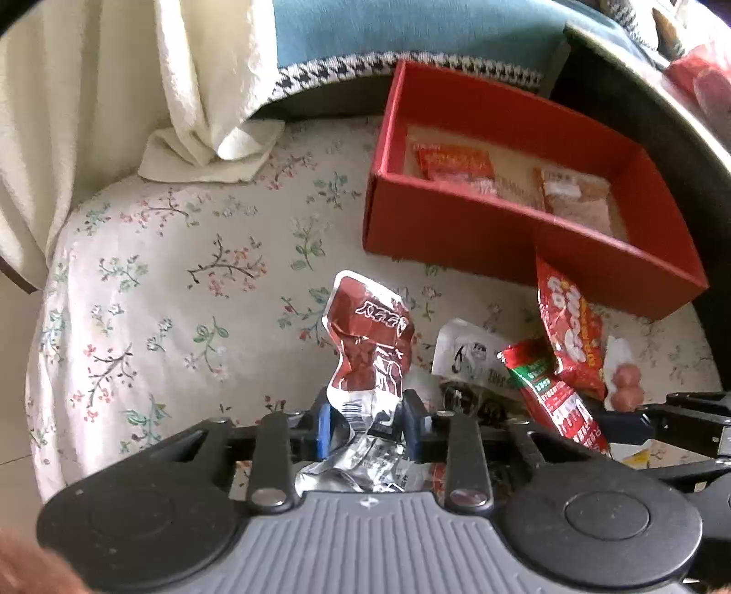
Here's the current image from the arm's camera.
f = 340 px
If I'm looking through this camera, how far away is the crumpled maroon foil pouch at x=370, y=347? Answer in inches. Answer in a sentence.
The estimated depth of the crumpled maroon foil pouch at x=370, y=347 from the camera is 5.5 in.
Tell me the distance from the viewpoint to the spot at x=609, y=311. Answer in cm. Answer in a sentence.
The spot at x=609, y=311 has a depth from the camera of 23.6 cm.
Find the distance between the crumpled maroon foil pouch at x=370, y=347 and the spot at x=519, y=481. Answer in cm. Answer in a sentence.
A string stretched from the crumpled maroon foil pouch at x=370, y=347 to the spot at x=519, y=481 would measure 8.2 cm.
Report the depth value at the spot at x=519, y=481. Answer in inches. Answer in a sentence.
Seen from the camera, the spot at x=519, y=481 lies at a depth of 2.9 in.
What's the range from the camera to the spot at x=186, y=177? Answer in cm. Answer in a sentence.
The z-distance from the camera to the spot at x=186, y=177 is 24.3 cm.
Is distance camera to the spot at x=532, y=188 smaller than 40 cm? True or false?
True.
